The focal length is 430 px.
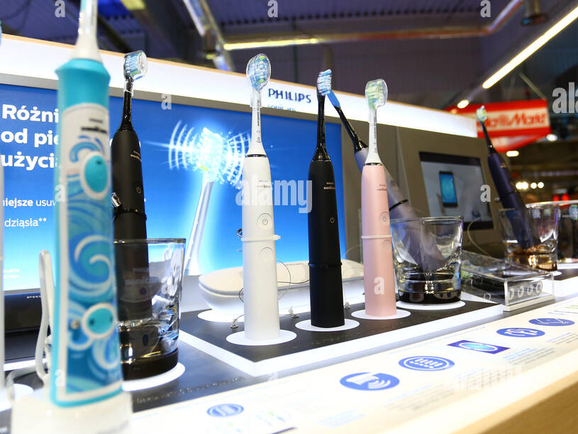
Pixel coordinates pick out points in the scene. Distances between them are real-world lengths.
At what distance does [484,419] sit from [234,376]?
0.23 m

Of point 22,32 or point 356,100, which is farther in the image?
point 22,32

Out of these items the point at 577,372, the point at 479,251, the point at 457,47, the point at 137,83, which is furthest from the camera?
the point at 457,47

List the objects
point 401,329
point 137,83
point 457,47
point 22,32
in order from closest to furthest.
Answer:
point 401,329
point 137,83
point 22,32
point 457,47

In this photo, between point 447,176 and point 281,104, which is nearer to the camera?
point 281,104

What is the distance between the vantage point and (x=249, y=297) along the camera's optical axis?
53 centimetres

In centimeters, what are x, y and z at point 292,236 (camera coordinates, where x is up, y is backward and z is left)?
(-4, -92, -1)

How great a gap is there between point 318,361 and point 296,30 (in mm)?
5144

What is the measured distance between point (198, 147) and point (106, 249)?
55 centimetres

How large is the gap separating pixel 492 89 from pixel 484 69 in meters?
0.67

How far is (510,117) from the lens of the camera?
16.9ft

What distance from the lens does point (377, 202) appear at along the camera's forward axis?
0.64m

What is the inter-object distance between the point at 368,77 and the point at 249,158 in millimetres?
5683

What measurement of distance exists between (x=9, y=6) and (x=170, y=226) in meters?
4.89

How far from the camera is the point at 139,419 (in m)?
0.34

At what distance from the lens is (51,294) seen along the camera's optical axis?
0.39 m

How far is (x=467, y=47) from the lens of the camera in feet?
19.7

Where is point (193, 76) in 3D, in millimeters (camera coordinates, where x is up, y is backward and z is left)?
(277, -860, 189)

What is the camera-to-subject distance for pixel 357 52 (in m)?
5.90

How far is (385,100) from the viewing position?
711 millimetres

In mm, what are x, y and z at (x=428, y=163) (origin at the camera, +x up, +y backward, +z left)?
(147, -1229, -387)

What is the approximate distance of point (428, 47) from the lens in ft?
19.4

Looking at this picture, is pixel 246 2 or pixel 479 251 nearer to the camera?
pixel 479 251
